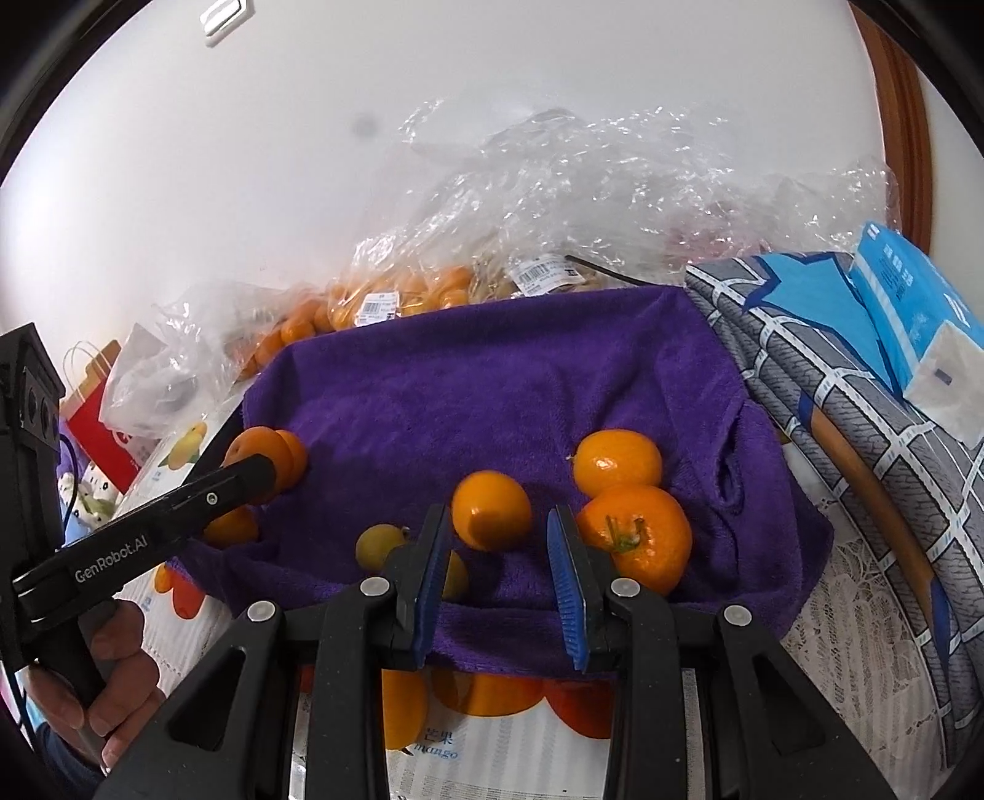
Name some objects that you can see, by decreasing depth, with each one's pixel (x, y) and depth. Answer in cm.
orange fruit: [321, 322], 38.9 cm
orange fruit: [294, 329], 37.3 cm
orange fruit: [273, 343], 36.4 cm
orange fruit: [453, 297], 31.2 cm
clear plastic bag: [649, 196], 29.0 cm
purple towel: [390, 417], 23.9 cm
orange fruit: [299, 452], 21.1 cm
orange fruit: [603, 460], 14.1 cm
orange fruit: [491, 511], 13.4 cm
orange fruit: [477, 695], 11.1 cm
orange fruit: [647, 535], 10.2 cm
orange fruit: [586, 707], 9.9 cm
orange fruit: [404, 700], 9.9 cm

